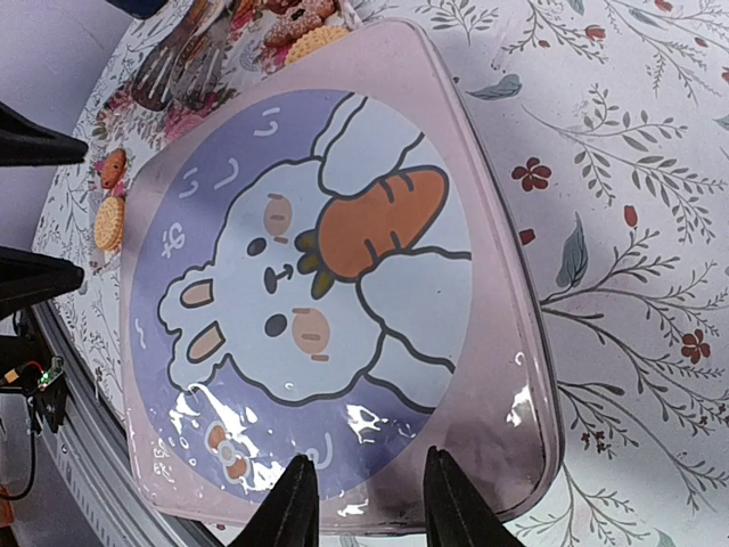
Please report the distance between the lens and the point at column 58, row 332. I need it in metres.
roughly 0.335m

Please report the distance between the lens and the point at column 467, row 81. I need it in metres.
roughly 0.179m

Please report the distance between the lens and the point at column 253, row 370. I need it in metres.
roughly 0.130m

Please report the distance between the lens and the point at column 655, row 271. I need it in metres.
roughly 0.130m

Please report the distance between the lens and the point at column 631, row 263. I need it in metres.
roughly 0.136m

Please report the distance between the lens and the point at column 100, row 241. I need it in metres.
roughly 0.284m

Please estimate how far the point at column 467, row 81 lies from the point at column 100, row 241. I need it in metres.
roughly 0.311m

